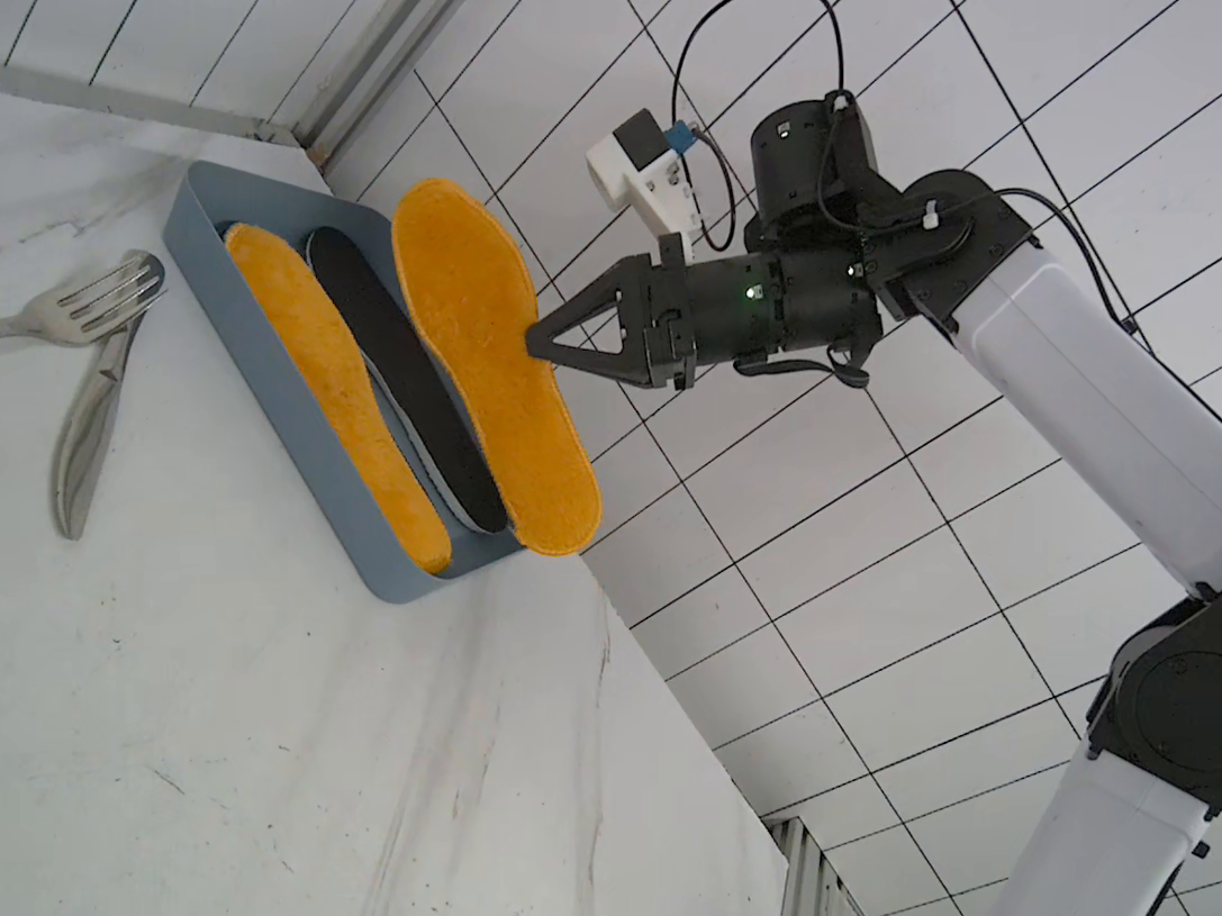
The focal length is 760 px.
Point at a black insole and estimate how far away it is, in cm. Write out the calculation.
Location: (391, 346)
Endpoints: (319, 227), (503, 530)
Apparent span = √((503 − 319)² + (530 − 227)²) = 354 px
True span ≈ 23.3 cm
Distance = focal length × true span / apparent span = 760 × 23.3 / 354 = 50.0 cm
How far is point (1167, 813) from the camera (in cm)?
34.0
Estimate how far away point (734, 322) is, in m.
0.404
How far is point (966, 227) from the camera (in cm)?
35.7
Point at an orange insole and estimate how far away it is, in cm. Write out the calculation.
Location: (287, 290)
Endpoints: (250, 225), (449, 563)
Apparent span = √((449 − 250)² + (563 − 225)²) = 392 px
True span ≈ 23.1 cm
Distance = focal length × true span / apparent span = 760 × 23.1 / 392 = 44.8 cm
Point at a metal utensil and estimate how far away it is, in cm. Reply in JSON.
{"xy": [84, 440], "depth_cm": 34.1}
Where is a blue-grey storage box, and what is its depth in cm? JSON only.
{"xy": [227, 196], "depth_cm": 45.9}
